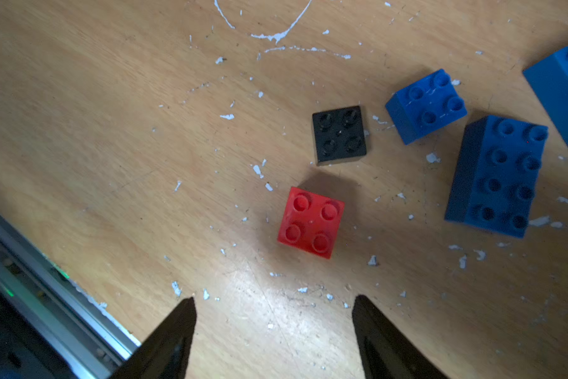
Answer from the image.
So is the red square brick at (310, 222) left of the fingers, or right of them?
Relative to the end effector, the red square brick at (310, 222) falls on the right.
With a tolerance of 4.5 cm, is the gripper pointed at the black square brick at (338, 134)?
No
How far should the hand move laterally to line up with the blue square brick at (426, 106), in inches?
Laterally, the blue square brick at (426, 106) lies away from the gripper tips by 3.9 in to the right.
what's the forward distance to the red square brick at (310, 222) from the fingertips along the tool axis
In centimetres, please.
The red square brick at (310, 222) lies ahead of the gripper tips, along the gripper axis, by 3.7 cm.
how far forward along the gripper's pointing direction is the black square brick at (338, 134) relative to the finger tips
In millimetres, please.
In the gripper's forward direction, the gap from the tips to the black square brick at (338, 134) measures 76 mm.
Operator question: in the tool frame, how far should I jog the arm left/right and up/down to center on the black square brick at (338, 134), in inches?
Aligning the claw with the black square brick at (338, 134) in gripper coordinates takes 1.7 in to the right and 2.2 in up.
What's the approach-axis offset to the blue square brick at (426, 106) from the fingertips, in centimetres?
Depth-wise, along the approach, the blue square brick at (426, 106) lies in front of the fingers by 7.9 cm.
